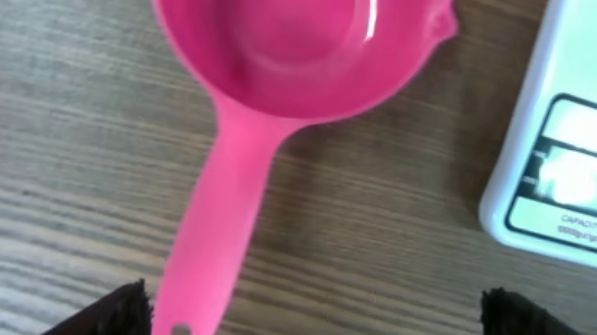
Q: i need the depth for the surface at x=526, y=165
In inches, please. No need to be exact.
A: Estimated at 7 inches.
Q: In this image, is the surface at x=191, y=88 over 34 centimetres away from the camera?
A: Nope.
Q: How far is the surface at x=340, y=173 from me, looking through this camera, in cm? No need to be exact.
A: Roughly 19 centimetres from the viewpoint.
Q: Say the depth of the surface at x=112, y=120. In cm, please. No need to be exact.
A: It's 18 centimetres away.
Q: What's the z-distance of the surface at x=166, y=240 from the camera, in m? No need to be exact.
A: Its depth is about 0.19 metres.
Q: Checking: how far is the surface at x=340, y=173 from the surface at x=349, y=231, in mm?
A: Close to 24 millimetres.
